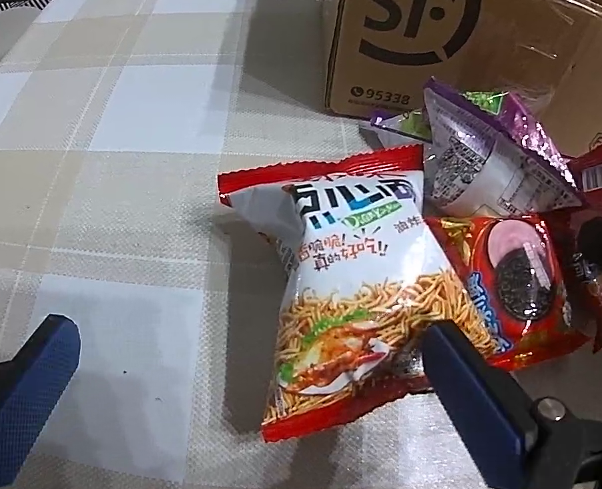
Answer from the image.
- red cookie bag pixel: <516, 289>
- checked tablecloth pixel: <129, 103>
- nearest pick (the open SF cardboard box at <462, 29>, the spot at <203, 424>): The spot at <203, 424>.
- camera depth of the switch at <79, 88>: Not visible.
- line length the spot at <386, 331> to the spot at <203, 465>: 93 millimetres.
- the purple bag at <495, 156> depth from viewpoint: 181 millimetres.
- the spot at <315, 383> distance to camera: 137 millimetres.
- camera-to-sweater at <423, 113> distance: Not in the image.
